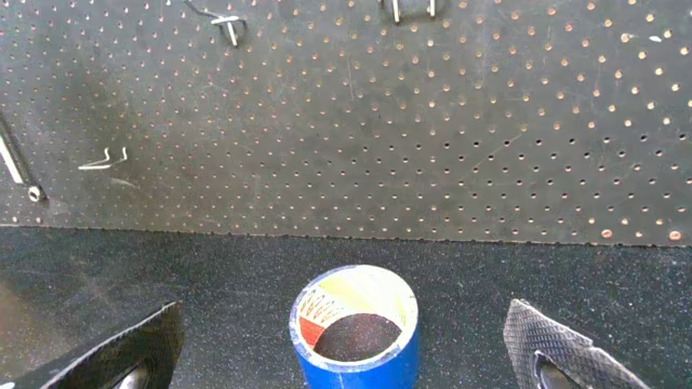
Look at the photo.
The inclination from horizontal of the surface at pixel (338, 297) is 87°.
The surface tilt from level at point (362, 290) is 85°.
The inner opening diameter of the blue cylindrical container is 8.0 cm.
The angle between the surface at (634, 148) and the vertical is 5°.
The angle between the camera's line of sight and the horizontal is 28°.
